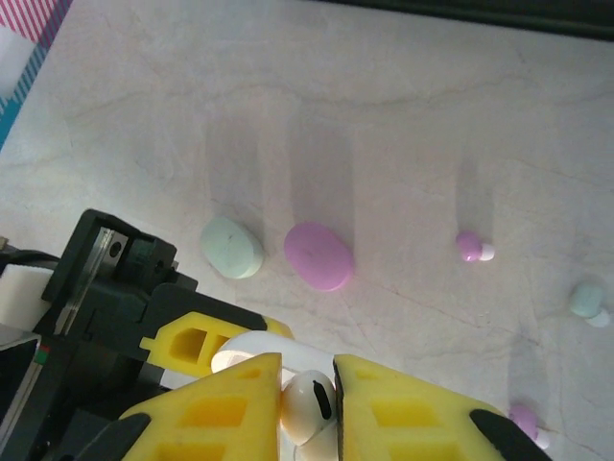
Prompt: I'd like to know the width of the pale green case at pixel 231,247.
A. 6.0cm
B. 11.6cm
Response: A

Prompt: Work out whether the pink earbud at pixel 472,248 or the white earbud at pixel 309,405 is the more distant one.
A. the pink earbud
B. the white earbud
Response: A

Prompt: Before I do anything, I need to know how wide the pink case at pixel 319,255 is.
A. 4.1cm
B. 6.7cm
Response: A

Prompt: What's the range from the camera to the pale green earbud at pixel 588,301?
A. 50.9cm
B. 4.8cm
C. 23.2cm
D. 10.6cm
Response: C

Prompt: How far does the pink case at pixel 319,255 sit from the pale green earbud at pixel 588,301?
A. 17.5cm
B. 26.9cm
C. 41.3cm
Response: A

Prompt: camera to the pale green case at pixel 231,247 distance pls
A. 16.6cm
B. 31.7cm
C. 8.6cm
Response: B

